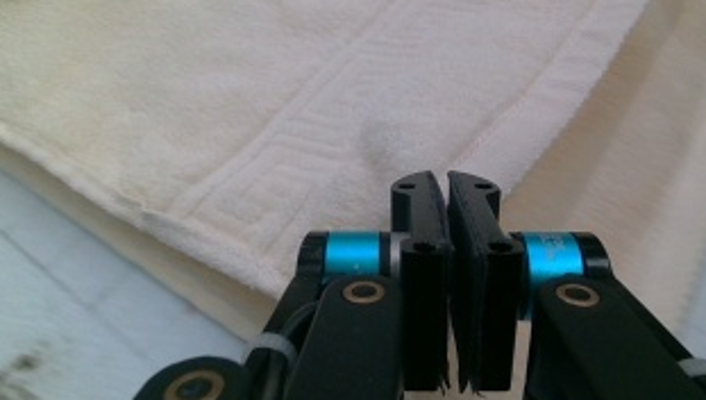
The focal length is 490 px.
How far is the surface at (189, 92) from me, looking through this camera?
Looks like 19.9 centimetres.
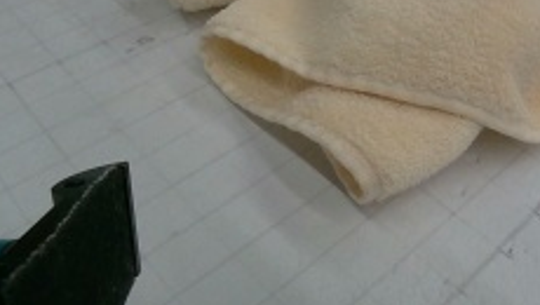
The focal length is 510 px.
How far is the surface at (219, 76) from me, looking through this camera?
Looks like 22.8 centimetres.
